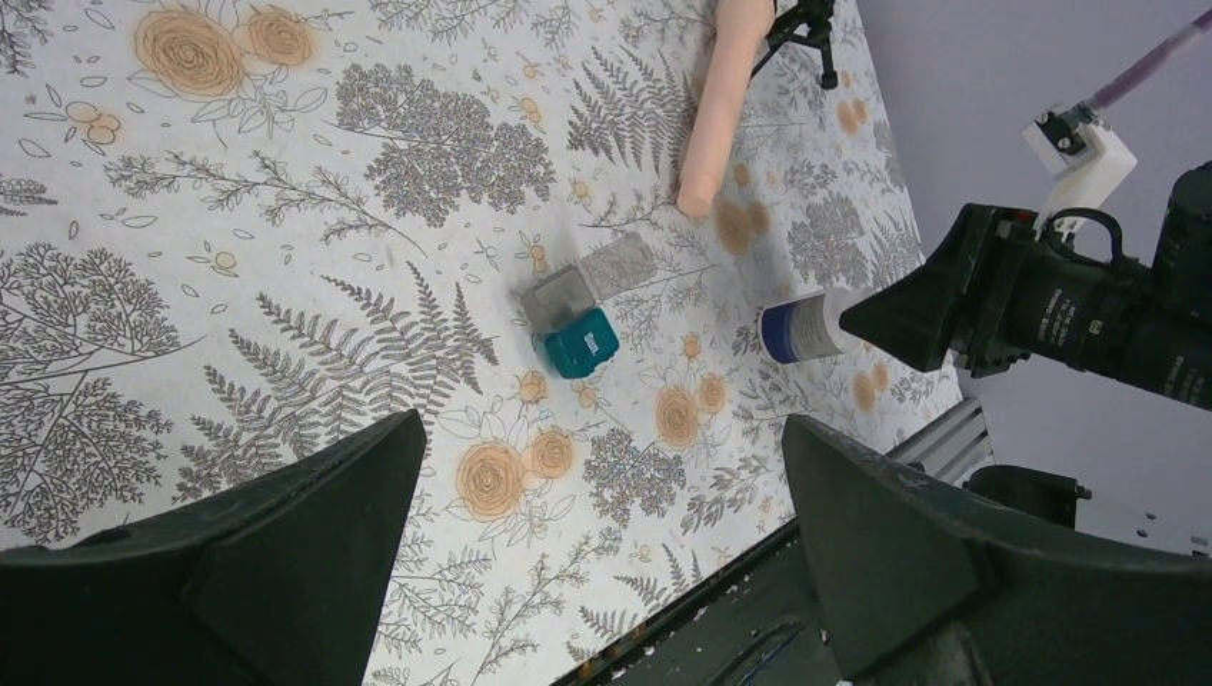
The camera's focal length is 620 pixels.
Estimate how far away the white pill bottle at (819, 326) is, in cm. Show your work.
Physical size: about 4.7 cm
Opposite edges: (814, 294), (825, 356)
Size in pixels = sqrt((825 - 814)^2 + (356 - 294)^2) = 63 px
Distance from the camera = focal length * physical size / size in pixels = 620 * 4.7 / 63 = 46.3 cm
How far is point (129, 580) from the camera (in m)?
0.060
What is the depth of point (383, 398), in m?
0.293
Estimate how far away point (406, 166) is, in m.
0.321
